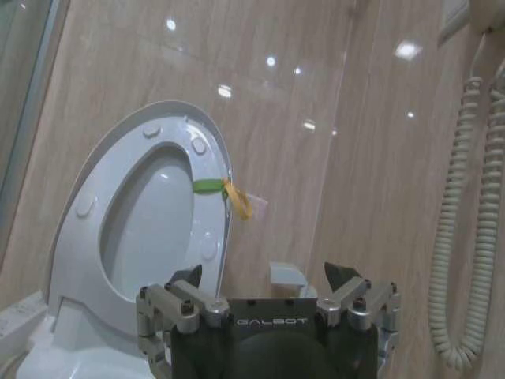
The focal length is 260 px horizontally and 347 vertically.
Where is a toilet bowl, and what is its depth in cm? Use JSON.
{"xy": [136, 225], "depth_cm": 64.0}
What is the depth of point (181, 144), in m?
0.670
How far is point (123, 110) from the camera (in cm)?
93.3
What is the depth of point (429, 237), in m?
0.359
